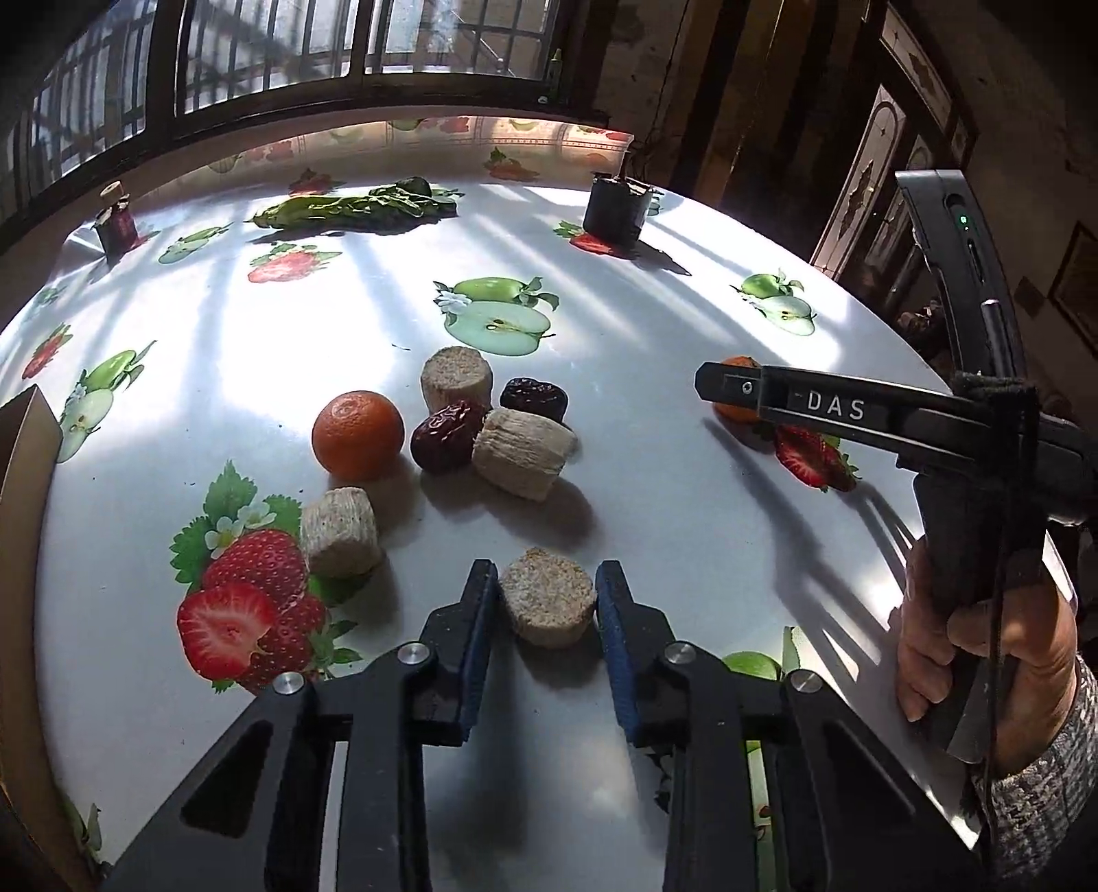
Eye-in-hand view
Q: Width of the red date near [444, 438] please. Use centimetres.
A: 2.0 cm
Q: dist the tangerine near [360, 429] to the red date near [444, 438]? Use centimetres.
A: 2.8 cm
